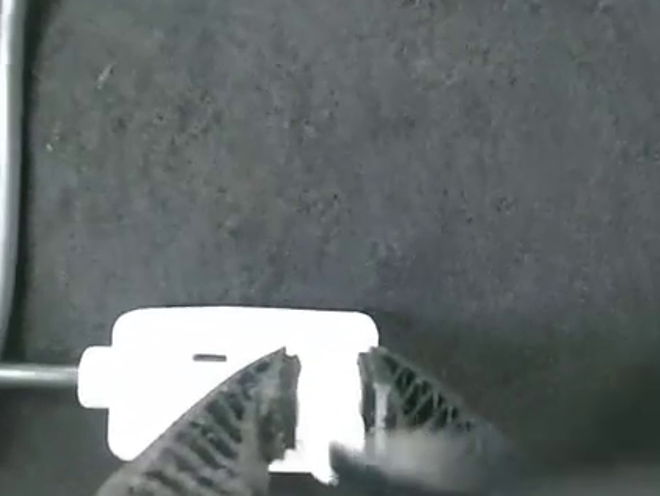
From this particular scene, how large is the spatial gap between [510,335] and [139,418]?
7.5 centimetres

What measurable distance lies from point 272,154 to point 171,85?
24mm

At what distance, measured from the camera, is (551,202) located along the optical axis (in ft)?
0.46

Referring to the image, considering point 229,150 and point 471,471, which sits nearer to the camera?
point 471,471

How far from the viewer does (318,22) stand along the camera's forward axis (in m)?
0.14

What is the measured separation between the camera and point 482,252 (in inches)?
5.61

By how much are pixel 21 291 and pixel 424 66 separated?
0.09 metres

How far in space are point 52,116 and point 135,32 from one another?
2.4 cm

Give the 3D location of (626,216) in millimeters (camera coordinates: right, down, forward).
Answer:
(59, -6, 139)

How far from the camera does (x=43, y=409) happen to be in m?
0.15

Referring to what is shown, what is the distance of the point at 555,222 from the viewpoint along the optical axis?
0.462 feet

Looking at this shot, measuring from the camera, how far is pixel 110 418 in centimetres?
13.9

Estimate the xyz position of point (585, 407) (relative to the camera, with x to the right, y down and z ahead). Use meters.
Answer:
(0.053, 0.033, 0.143)

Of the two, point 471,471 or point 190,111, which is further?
point 190,111

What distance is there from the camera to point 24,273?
0.15 metres

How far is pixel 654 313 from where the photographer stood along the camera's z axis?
140 millimetres

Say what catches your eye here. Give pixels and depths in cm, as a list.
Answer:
- white outlet socket [171, 377]: 13.8 cm
